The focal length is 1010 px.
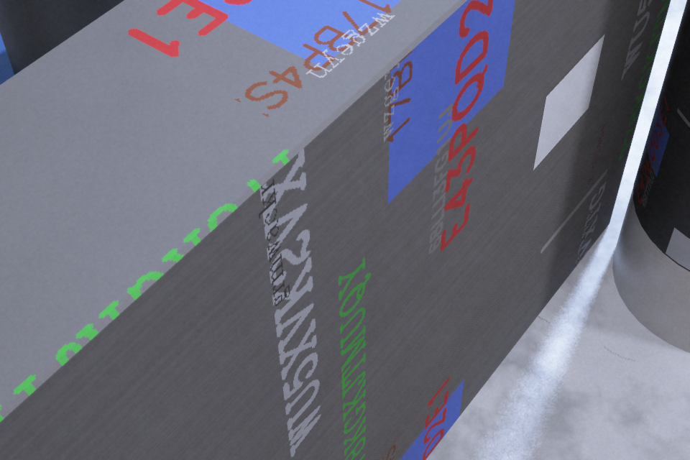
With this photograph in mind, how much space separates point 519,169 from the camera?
0.274 metres

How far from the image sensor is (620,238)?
1.241ft

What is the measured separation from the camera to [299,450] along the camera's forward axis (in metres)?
0.235

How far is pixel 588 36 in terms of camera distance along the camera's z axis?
0.269m

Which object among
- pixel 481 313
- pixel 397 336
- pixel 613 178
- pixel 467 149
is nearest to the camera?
pixel 467 149

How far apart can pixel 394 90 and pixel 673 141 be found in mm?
159

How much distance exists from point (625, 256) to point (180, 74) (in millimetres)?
233

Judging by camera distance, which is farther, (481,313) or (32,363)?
(481,313)

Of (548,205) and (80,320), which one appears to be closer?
(80,320)

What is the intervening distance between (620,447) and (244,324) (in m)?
0.200

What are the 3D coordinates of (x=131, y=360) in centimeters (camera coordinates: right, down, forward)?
(-3.3, 2.0, 15.6)

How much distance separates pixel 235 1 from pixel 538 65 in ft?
0.283

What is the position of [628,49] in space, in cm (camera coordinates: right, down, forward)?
(8.7, -5.5, 30.8)

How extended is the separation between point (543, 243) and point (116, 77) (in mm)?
186

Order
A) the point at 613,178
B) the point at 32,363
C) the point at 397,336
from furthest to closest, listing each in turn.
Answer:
the point at 613,178, the point at 397,336, the point at 32,363

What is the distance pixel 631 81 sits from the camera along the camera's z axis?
328 millimetres

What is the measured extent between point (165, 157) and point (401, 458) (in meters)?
0.171

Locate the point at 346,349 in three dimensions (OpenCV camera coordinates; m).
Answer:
(0.000, 0.027, 0.230)

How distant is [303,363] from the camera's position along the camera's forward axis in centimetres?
21.3

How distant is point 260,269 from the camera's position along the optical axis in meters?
0.178

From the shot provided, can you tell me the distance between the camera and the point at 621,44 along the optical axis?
0.299 metres

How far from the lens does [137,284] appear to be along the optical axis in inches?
5.93

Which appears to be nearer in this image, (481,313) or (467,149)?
(467,149)
